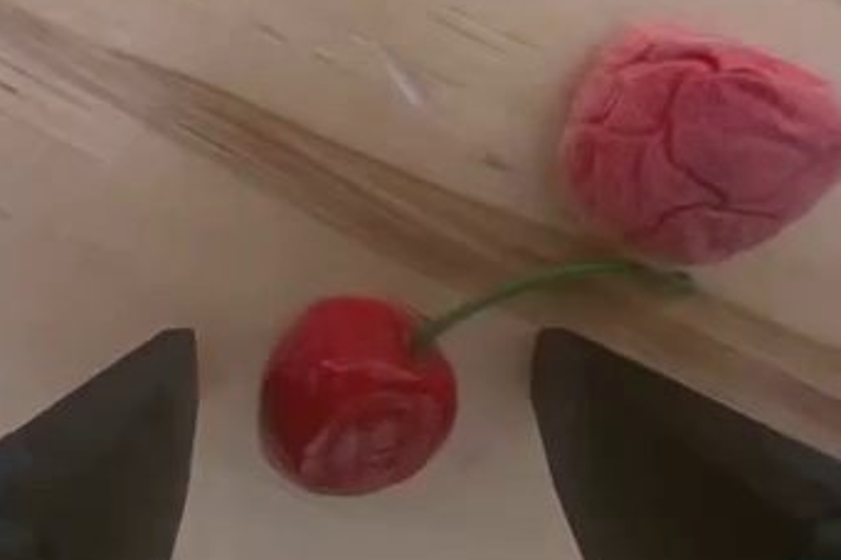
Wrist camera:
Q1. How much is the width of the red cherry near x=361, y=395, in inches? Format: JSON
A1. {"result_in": 1.0}

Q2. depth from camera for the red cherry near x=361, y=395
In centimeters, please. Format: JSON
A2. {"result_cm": 10.0}

